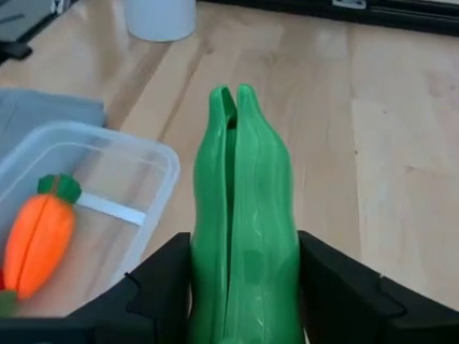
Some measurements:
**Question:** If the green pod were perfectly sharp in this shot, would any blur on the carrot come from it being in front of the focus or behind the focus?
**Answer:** behind the focus

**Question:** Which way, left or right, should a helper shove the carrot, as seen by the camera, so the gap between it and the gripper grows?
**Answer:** left

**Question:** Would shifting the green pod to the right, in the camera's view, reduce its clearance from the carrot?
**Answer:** no

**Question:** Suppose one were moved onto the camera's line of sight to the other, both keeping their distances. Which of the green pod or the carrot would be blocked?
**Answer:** the carrot

